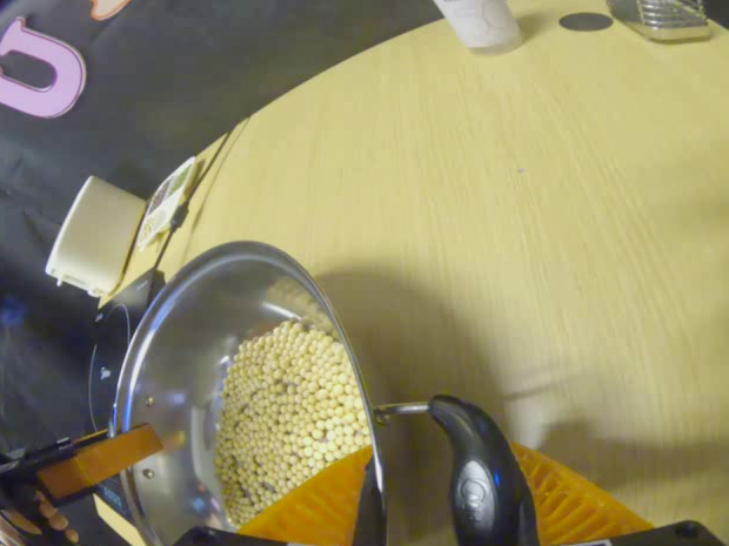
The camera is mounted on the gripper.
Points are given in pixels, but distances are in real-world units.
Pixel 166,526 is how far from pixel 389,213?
32.7 cm

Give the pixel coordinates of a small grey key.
can't see any small grey key

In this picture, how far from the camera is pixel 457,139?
25.9 cm

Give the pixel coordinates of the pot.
180,362

